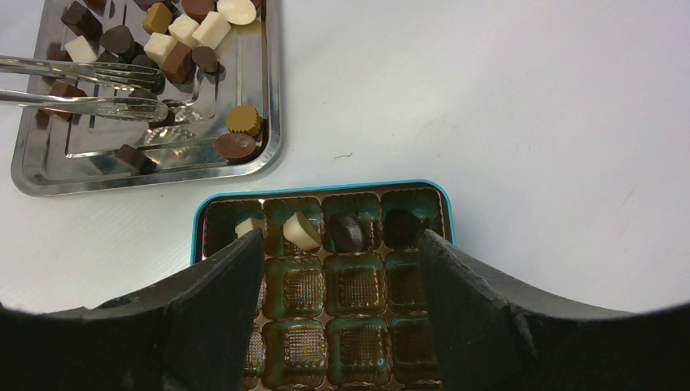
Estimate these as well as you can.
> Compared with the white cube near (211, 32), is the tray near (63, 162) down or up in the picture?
down
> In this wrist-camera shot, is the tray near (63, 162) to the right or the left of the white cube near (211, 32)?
left
